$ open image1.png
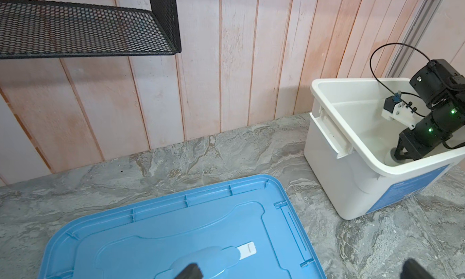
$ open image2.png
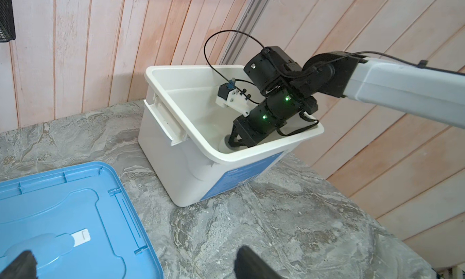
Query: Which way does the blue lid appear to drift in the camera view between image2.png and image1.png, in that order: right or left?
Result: right
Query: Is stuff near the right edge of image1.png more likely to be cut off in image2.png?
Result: no
